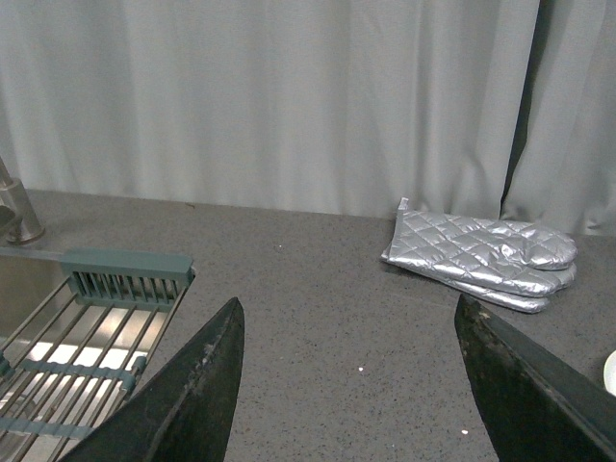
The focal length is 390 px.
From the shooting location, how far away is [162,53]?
1.891ft

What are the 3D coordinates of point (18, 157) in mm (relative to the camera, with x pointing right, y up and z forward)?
(-537, 148, 707)

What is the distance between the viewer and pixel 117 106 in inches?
24.79

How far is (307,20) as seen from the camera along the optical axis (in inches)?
20.92

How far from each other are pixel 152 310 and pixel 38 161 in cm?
43.6

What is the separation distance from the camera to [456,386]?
39.4cm

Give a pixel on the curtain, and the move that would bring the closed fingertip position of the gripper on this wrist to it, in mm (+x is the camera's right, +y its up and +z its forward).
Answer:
[270, 96], offset (-67, 234, 489)

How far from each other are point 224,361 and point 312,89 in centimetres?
55.4

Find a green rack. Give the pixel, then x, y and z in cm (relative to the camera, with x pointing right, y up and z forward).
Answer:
[87, 327], at (-28.0, -11.5, 48.4)

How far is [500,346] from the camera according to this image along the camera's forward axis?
0.253 ft

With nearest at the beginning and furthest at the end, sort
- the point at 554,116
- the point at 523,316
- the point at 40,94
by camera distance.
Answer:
the point at 523,316, the point at 554,116, the point at 40,94

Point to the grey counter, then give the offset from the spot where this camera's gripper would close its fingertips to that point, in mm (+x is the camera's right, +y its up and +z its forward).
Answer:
(318,289), offset (4, -52, 416)

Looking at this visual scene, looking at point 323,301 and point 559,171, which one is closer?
point 323,301

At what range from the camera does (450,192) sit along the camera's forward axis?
0.65 metres

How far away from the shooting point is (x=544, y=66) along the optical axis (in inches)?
20.32

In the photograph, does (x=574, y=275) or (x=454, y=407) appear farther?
(x=574, y=275)

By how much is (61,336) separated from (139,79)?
1.299 ft

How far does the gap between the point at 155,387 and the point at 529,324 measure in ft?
1.69

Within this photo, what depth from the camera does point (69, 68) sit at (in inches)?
23.85

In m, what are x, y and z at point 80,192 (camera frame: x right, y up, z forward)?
(-0.436, 0.086, 0.731)
